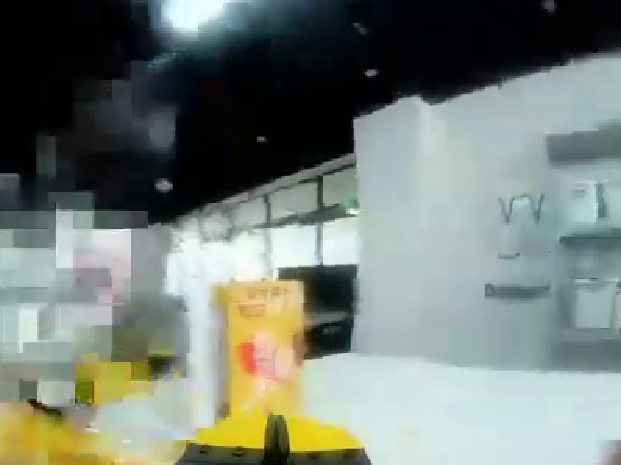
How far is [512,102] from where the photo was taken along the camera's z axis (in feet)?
7.414

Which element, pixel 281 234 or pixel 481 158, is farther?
pixel 281 234

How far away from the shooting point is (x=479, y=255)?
7.925 feet

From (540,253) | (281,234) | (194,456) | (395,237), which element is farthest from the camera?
(281,234)

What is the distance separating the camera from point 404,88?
264.6cm

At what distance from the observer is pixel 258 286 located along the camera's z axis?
47.5 cm

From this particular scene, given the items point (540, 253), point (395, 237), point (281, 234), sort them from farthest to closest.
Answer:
1. point (281, 234)
2. point (395, 237)
3. point (540, 253)

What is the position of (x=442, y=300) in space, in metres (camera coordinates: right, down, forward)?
(1.107, 0.546, 2.565)

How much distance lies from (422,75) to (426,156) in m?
0.713

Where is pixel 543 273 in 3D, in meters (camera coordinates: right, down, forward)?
(1.793, 0.278, 2.055)

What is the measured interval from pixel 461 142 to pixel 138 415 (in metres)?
2.857

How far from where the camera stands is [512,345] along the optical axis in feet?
7.028

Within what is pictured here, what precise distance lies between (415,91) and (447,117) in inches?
14.05

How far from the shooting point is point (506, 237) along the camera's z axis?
2287 millimetres

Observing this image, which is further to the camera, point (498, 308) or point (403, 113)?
point (403, 113)

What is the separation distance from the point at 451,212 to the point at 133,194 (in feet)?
8.220

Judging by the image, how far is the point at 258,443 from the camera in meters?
0.076

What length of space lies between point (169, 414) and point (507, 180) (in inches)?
106.06

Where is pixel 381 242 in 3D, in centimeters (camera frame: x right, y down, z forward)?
(64.0, 8.8, 293.7)

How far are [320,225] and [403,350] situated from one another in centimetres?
188.0

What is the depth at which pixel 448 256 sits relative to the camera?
101.39 inches

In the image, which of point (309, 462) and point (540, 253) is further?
point (540, 253)

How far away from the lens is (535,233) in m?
2.126
